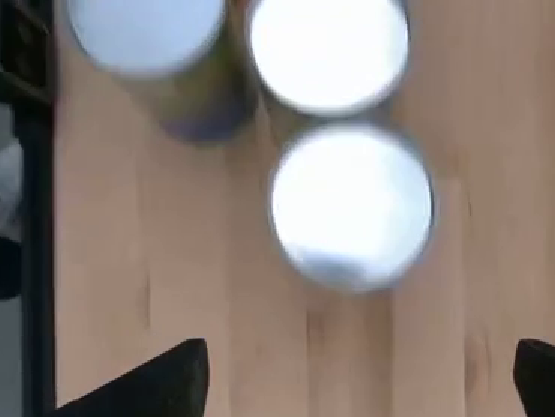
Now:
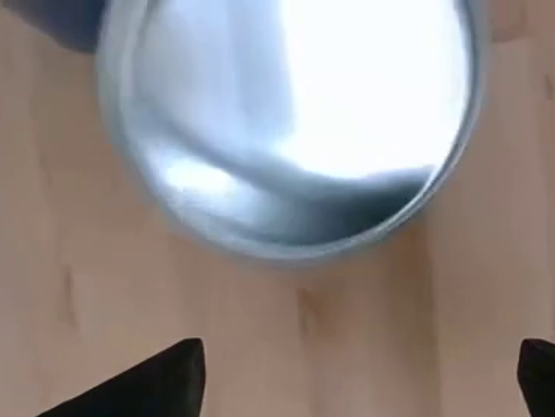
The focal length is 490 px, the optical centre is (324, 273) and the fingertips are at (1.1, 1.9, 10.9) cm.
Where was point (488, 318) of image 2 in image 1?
[425, 340]
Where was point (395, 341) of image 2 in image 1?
[367, 352]
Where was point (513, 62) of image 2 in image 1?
[451, 192]
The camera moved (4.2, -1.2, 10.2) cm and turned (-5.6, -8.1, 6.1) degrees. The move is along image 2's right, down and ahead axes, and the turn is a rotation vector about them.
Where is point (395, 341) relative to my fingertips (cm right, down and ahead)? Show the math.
Same point in image 1: (367, 352)
Lens distortion: small
With the camera's turn undone = (367, 352) rotated by (5.6, 8.1, -6.1) degrees = (443, 296)
Parallax in x = 443 - 395 = 48 px
Pixels from centre = 443 - 324 = 119 px
Depth = (focal length × move right - pixels from centre × move ahead) / parallax = (490 × 4.2 - 119 × 10.2) / 48 = (2058 - 1213.8) / 48 = 844.2 / 48 = 17.6 cm
Right of the camera = (x - centre x) × depth / focal length = (395 - 324) × 17.6 / 490 = 2.6 cm
Down from the camera = (y - centre y) × depth / focal length = (341 - 273) × 17.6 / 490 = 2.4 cm
From the fingertips = (right, down, depth) - fingertips = (2.6, 2.4, 17.6) - (1.1, 1.9, 10.9) = (1.5, 0.5, 6.7) cm
Between the fingers? no
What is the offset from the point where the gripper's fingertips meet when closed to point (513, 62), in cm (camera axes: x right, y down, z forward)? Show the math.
Same point in image 1: (451, 192)
Lens distortion: small
With the camera's turn undone = (451, 192) rotated by (5.6, 8.1, -6.1) degrees = (519, 119)
Parallax in y = 119 - 62 = 57 px
Pixels from centre = 119 - 273 = -154 px
Depth = (focal length × move down - pixels from centre × move ahead) / parallax = (490 × (-1.2) - (-154) × 10.2) / 57 = (-588 - (-1570.8)) / 57 = 982.8 / 57 = 17.2 cm
Right of the camera = (x - centre x) × depth / focal length = (513 - 324) × 17.2 / 490 = 6.6 cm
Down from the camera = (y - centre y) × depth / focal length = (62 - 273) × 17.2 / 490 = -7.4 cm
From the fingertips = (right, down, depth) - fingertips = (6.6, -7.4, 17.2) - (1.1, 1.9, 10.9) = (5.5, -9.3, 6.3) cm
Between the fingers? no
